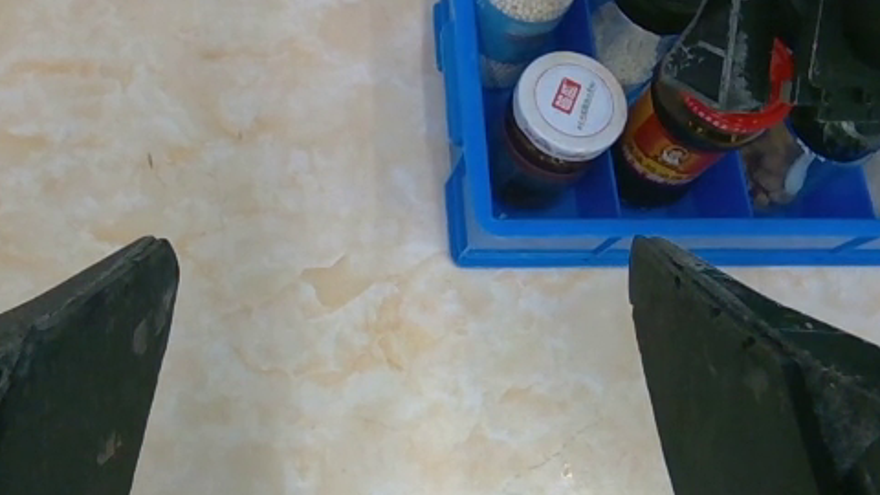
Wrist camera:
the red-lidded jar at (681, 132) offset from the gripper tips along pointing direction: 20.4 centimeters
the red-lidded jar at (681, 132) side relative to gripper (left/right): Right
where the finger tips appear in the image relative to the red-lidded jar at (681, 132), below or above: Below
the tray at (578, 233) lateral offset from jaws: Right by 9.3 centimeters
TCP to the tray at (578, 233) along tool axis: 15.4 centimeters
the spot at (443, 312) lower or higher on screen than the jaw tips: Lower
